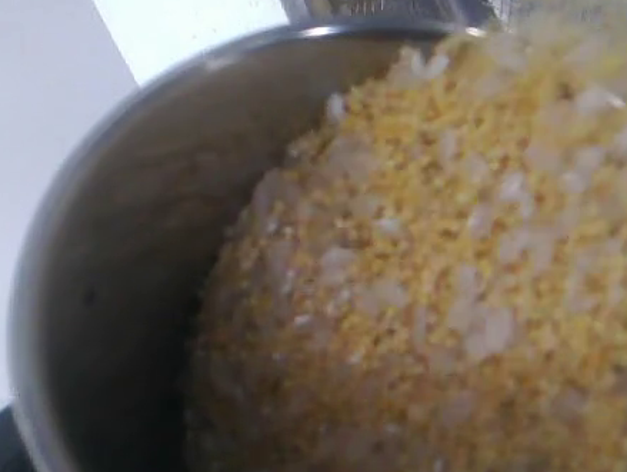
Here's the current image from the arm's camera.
the spot at (430, 418) depth value	7 centimeters
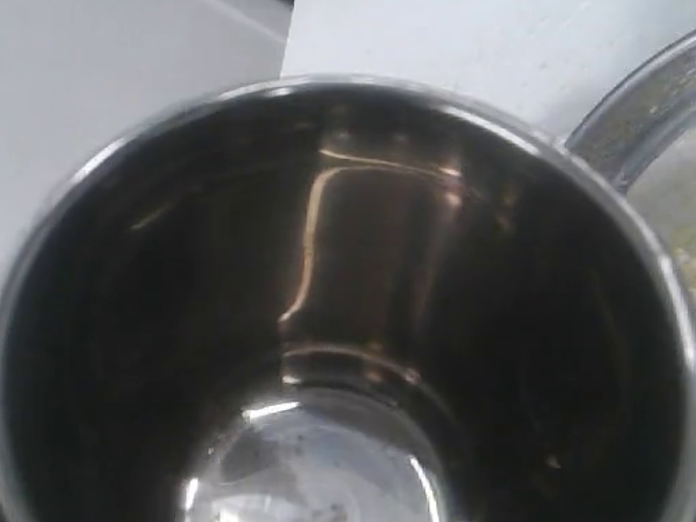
the spot at (6, 147) depth value	85 centimeters
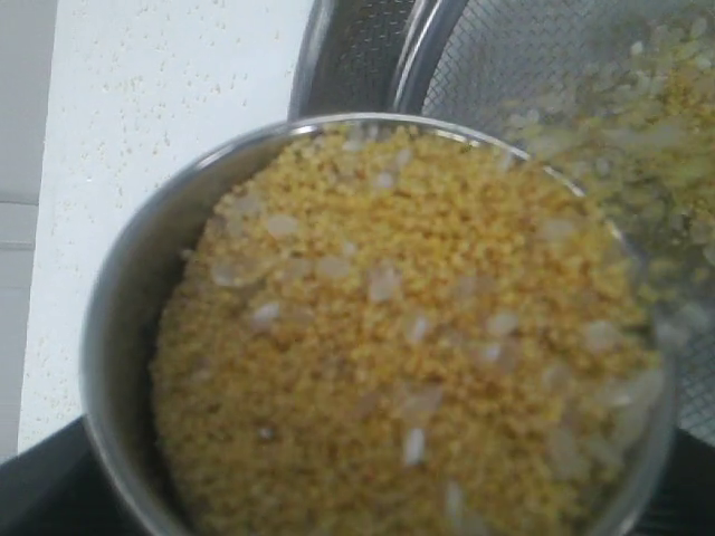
the spot at (435, 115) depth value	19 centimeters
